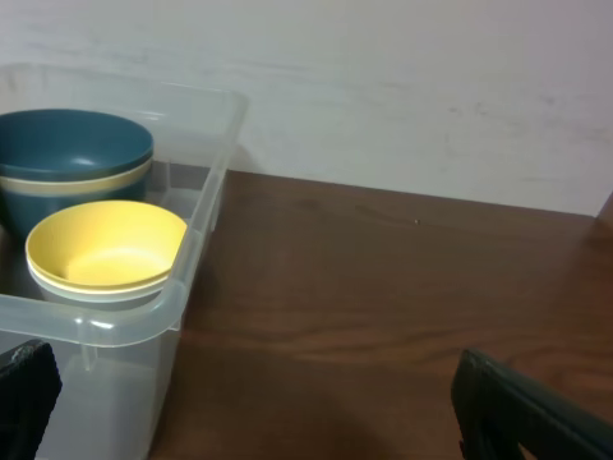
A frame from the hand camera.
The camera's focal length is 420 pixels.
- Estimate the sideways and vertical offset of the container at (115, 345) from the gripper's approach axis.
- Left by 2.1 inches, then down by 1.5 inches.
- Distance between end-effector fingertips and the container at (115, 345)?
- 3.3 inches.
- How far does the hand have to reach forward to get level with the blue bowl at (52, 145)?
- 14.7 inches.
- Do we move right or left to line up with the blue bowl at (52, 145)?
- Left.
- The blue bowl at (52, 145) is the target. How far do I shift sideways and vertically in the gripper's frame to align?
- Left by 8.5 inches, then down by 1.3 inches.
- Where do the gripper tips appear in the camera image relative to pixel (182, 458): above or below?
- Above.
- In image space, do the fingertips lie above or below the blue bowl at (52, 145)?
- Below.
